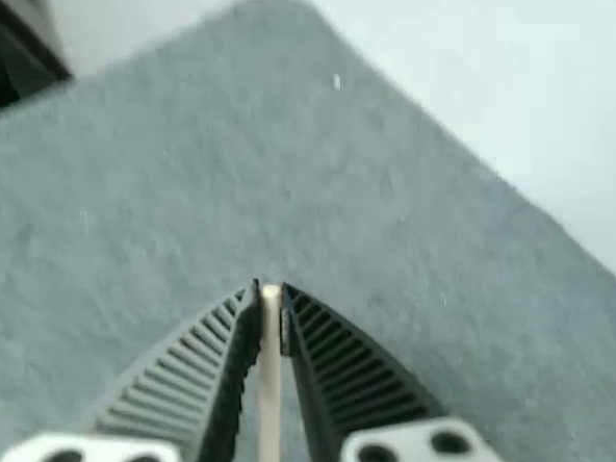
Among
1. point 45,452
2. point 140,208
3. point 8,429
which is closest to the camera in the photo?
point 45,452

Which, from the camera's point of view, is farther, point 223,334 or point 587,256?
point 587,256

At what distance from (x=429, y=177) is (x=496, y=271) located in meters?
0.100

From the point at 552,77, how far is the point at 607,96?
0.042 m

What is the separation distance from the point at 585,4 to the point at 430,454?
0.358 meters

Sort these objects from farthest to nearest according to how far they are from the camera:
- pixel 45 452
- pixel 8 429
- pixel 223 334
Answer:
pixel 8 429 > pixel 223 334 > pixel 45 452

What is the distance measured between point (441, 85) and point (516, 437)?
0.305 metres

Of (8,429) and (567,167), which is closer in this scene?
(8,429)

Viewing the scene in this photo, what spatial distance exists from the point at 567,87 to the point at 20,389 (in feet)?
1.456

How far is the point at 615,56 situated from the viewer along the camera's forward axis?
0.327 m

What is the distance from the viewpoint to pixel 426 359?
351 millimetres

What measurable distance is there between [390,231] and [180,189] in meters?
0.175

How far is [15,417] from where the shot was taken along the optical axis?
29.4 cm

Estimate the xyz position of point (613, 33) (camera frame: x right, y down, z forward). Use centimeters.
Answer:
(21.0, -13.6, 31.9)

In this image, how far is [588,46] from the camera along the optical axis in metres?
0.336

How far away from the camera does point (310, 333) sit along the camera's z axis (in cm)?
10.8

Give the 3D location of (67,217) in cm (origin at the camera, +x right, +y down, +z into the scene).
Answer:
(-17.9, -1.0, 35.1)

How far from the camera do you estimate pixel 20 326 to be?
31.6 centimetres

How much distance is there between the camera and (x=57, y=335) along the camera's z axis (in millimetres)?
317

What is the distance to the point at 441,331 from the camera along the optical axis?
1.189 ft

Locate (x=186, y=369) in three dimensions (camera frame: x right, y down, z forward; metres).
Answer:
(-0.023, 0.027, 0.092)

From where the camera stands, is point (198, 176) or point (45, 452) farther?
point (198, 176)

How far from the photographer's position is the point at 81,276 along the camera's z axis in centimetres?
33.6
